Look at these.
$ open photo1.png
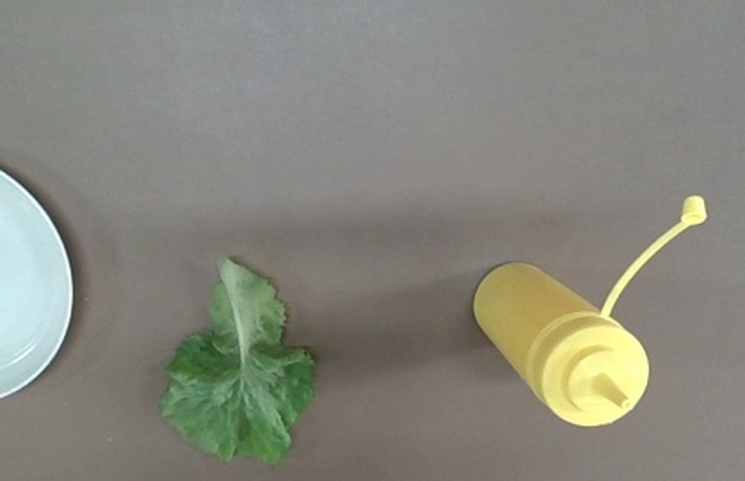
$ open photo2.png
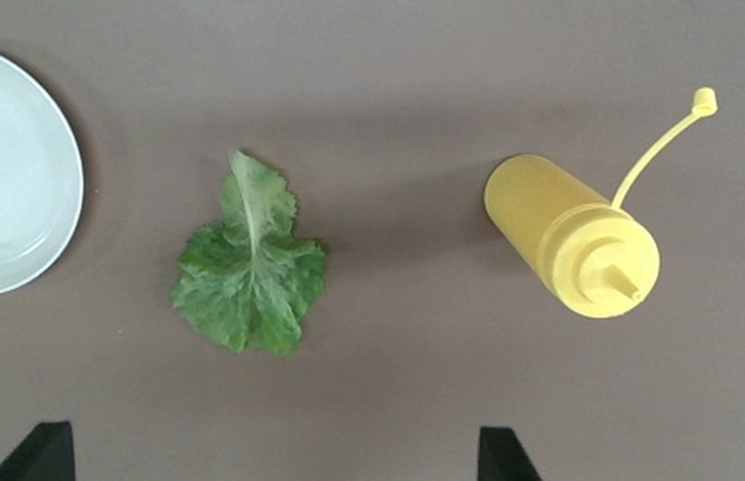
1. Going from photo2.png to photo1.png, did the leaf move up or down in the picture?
down
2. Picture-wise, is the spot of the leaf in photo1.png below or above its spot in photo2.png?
below
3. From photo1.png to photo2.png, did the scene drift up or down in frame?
up
